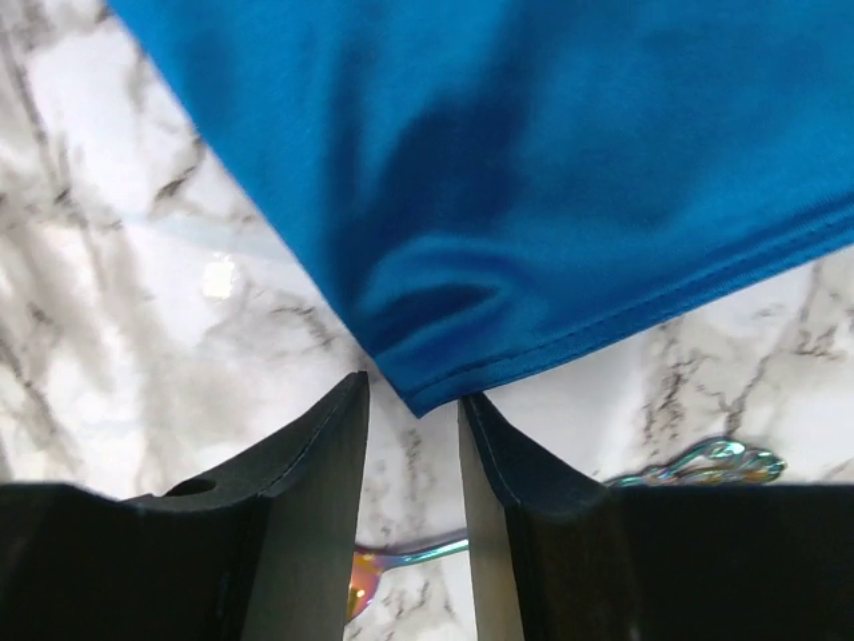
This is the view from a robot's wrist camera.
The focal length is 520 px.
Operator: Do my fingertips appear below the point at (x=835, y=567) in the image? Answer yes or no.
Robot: No
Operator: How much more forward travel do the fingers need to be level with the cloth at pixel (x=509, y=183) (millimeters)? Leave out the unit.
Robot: 21
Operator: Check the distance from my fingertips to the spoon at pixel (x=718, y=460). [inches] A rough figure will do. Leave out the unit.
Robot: 4
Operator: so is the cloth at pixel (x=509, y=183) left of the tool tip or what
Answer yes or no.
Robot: No
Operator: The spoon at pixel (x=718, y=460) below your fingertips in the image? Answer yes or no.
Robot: Yes
